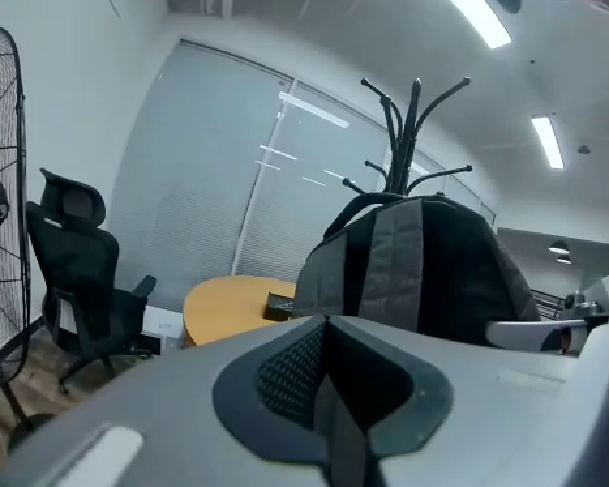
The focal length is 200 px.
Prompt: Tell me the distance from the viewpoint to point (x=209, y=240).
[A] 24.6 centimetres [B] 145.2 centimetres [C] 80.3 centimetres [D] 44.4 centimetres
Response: B

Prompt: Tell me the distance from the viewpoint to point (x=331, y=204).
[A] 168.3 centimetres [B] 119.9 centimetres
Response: A

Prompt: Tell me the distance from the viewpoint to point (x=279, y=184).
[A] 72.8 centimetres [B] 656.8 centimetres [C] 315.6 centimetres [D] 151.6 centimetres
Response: D

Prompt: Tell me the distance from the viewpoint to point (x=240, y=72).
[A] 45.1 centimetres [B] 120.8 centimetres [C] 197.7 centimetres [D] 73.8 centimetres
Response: B

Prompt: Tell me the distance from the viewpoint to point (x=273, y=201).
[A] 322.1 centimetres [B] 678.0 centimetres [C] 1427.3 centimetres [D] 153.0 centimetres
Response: D

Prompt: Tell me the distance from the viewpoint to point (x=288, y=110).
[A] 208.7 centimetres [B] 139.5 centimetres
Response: B

